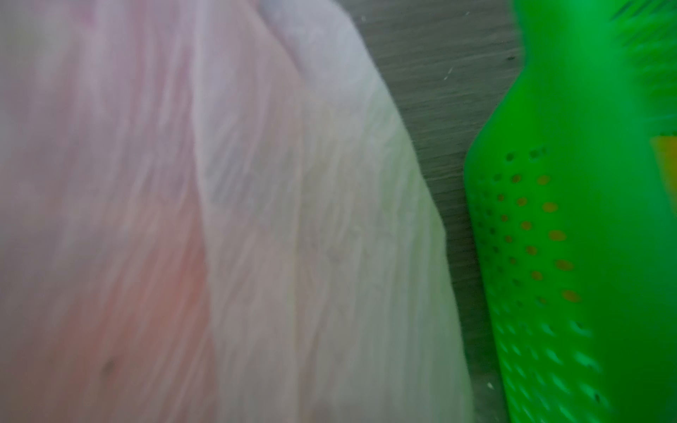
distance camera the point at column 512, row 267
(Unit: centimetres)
9.8
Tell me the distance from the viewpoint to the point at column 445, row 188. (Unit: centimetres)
13.3
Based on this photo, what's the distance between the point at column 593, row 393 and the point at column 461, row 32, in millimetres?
170
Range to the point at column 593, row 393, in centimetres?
7.2
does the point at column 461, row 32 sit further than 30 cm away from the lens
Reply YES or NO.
NO
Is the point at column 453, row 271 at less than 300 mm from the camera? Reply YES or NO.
YES
